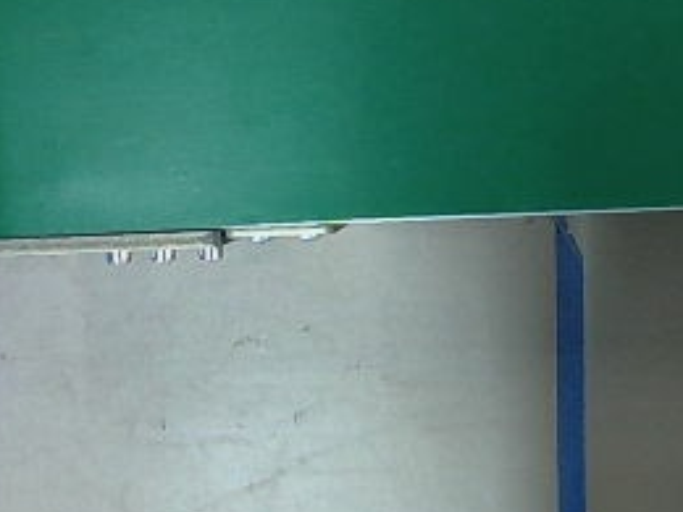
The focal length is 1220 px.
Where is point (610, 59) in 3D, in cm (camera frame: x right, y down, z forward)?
(8.0, -5.9, 35.8)

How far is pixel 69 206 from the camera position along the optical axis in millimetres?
383

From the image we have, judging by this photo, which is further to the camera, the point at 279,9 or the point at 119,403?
the point at 119,403

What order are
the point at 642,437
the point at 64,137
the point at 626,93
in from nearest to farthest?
1. the point at 626,93
2. the point at 64,137
3. the point at 642,437

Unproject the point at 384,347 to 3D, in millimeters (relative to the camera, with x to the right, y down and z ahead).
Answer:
(16, 34, 446)

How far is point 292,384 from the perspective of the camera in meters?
0.452

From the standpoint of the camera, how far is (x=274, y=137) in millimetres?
373

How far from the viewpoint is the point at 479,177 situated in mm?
366

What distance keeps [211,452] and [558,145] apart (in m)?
0.183

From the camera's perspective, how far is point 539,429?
44.2 centimetres

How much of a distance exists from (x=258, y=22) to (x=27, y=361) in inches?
6.64

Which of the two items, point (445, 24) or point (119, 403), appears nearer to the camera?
point (445, 24)

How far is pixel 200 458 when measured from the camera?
0.460m

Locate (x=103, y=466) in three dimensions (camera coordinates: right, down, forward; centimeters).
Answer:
(-8.8, 7.9, 46.5)

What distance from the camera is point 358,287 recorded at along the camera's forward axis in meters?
0.445

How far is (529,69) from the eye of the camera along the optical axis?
14.24 inches

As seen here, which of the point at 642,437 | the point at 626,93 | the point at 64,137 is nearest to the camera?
the point at 626,93

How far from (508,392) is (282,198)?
12.4 cm

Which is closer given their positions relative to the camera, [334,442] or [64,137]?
[64,137]

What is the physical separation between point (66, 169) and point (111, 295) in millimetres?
85

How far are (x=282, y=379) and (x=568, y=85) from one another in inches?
6.32

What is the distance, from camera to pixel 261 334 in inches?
17.78

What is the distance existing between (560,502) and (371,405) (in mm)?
79
